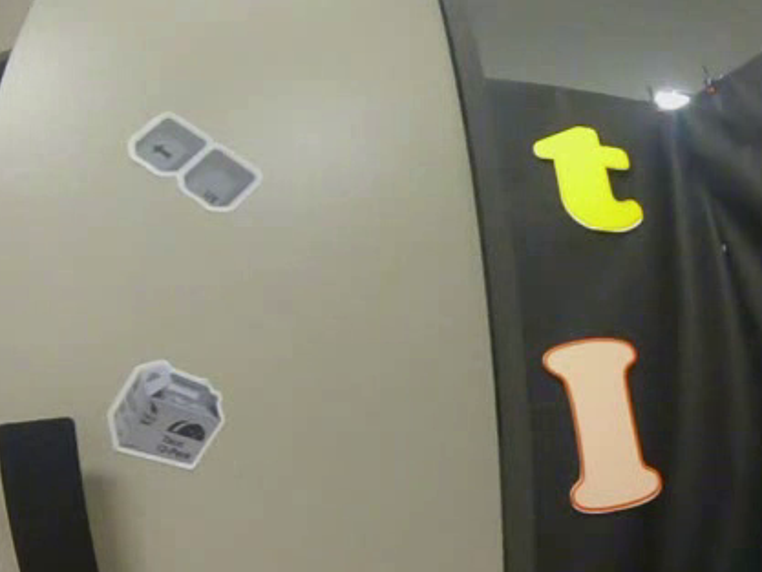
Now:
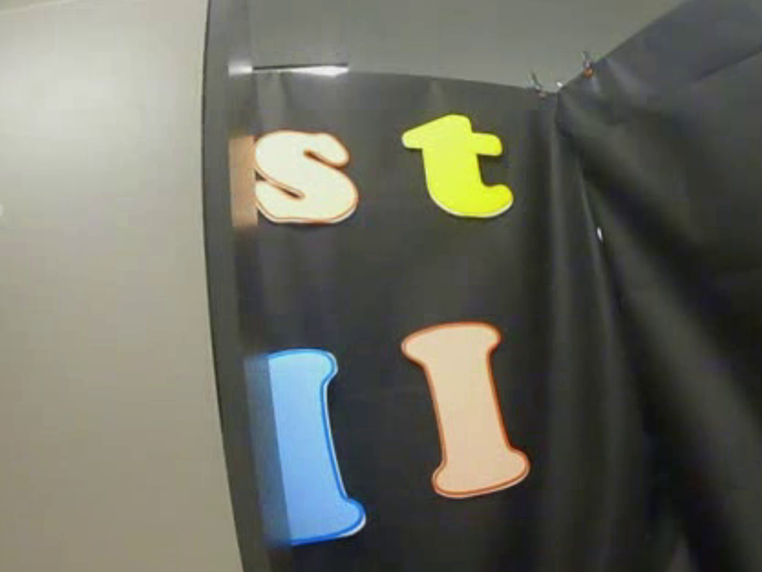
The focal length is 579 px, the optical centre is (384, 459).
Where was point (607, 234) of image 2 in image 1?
[734, 255]
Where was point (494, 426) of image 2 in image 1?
[630, 443]
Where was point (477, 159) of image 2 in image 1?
[607, 173]
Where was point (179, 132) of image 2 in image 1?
[433, 111]
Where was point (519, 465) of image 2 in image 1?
[653, 482]
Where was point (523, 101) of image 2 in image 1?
[645, 115]
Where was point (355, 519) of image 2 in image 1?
hidden
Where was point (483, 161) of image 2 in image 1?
[613, 175]
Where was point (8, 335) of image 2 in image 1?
[256, 322]
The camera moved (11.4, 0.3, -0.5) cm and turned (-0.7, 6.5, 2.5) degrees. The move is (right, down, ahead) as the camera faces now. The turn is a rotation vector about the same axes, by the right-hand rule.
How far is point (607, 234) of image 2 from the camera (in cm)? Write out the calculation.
In image 1: (734, 255)
Lens distortion: too large to triangulate
Depth ≈ 93.5 cm
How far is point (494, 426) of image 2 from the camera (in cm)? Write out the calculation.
In image 1: (630, 443)
Lens distortion: too large to triangulate
Depth ≈ 92.7 cm
